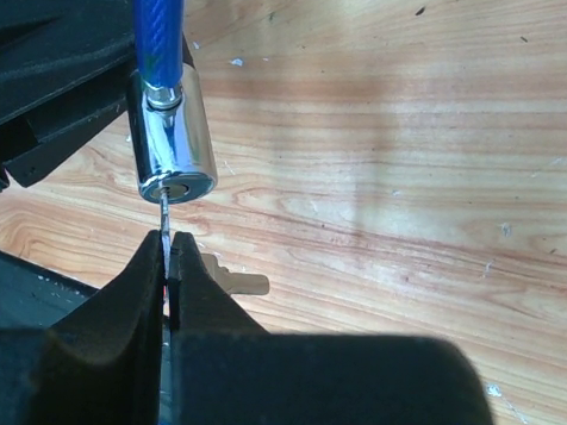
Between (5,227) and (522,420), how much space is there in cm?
35.2

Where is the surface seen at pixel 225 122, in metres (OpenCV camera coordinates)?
(-0.028, -0.043, 0.239)

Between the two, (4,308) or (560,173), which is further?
(4,308)

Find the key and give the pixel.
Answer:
[164,223]

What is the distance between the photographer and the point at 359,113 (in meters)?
0.20

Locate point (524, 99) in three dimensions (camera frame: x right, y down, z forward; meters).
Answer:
(0.076, -0.036, 0.176)

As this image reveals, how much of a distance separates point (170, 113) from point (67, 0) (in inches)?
2.22

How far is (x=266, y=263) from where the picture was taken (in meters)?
0.24

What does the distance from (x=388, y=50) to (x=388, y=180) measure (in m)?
0.05

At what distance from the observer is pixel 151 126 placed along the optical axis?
0.479 ft

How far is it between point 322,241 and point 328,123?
0.05 metres

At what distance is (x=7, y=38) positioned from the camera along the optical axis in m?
0.15

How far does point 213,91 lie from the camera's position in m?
0.24

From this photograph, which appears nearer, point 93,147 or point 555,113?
point 555,113

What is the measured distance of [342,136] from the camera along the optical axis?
0.21 metres

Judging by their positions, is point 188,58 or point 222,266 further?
point 222,266

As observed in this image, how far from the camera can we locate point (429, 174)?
196mm

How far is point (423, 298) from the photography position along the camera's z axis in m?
0.21
